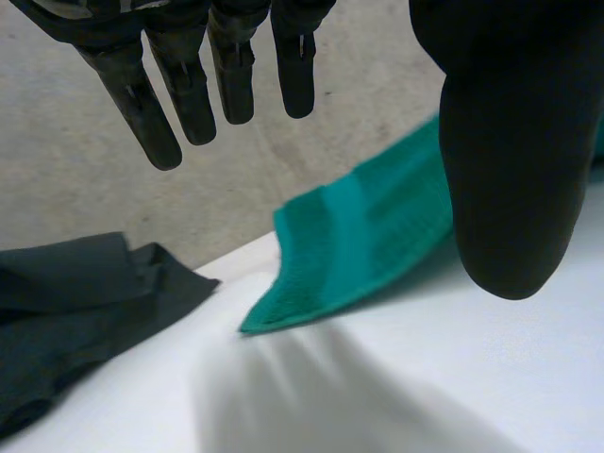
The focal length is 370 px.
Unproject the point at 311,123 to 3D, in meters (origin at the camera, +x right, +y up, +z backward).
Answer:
(0.015, 0.176, -0.612)

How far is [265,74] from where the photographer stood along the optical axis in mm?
577

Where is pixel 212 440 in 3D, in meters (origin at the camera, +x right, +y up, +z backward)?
(-0.045, -0.106, -0.186)

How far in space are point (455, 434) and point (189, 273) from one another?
348mm

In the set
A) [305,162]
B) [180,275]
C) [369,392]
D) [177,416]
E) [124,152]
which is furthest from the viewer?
[305,162]

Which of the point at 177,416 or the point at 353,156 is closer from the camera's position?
the point at 177,416

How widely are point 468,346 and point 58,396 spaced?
1.027 feet

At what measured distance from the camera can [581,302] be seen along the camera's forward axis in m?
0.171

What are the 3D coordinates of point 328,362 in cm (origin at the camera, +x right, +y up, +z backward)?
(1.5, -7.5, -20.8)

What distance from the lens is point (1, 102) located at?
1.528ft

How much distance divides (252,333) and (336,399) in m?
0.109

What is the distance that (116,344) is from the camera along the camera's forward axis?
0.324 meters

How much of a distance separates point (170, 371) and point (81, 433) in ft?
0.206

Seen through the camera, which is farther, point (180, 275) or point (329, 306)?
point (180, 275)

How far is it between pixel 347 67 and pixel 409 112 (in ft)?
0.465

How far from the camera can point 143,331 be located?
1.109ft

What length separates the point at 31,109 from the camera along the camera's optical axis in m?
0.477

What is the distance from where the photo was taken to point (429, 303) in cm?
22.2

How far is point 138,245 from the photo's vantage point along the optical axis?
1.769ft

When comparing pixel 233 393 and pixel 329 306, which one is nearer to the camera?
pixel 233 393

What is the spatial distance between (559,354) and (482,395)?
0.118 feet

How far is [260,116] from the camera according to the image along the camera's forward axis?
58.2 centimetres

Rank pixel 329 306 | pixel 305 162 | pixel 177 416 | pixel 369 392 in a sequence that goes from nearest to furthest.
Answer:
pixel 369 392
pixel 177 416
pixel 329 306
pixel 305 162
